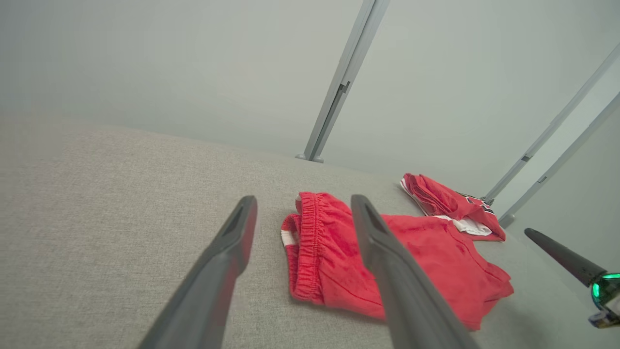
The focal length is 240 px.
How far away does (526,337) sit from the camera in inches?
11.45

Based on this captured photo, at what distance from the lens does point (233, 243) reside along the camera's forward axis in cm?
7.9

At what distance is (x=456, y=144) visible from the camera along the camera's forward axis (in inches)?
38.12

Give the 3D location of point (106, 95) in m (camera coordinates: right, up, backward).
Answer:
(-0.495, 0.179, -0.571)

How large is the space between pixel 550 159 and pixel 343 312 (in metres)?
1.37

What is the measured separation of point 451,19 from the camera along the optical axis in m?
0.68

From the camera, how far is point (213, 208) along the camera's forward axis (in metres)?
0.28

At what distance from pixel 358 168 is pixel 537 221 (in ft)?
2.92

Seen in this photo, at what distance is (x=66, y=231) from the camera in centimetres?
20.0

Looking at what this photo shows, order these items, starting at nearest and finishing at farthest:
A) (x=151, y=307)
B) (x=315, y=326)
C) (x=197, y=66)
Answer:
(x=151, y=307) → (x=315, y=326) → (x=197, y=66)

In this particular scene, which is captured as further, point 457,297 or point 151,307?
point 457,297

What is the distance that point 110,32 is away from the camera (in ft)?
1.66

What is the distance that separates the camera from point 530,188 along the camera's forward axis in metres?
1.09

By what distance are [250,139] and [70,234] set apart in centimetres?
55.8

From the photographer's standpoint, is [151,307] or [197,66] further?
[197,66]

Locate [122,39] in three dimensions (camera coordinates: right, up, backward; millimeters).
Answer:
(-417, 291, -519)

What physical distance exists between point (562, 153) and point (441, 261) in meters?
1.22

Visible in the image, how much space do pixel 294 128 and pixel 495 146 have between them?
2.958ft

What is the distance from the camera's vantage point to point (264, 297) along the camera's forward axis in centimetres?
21.3

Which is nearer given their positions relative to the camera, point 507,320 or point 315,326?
point 315,326

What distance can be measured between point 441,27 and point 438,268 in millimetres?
706

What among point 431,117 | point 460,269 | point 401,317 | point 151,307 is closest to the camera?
point 401,317

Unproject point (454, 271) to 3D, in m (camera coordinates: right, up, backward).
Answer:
(0.183, -0.129, -0.298)
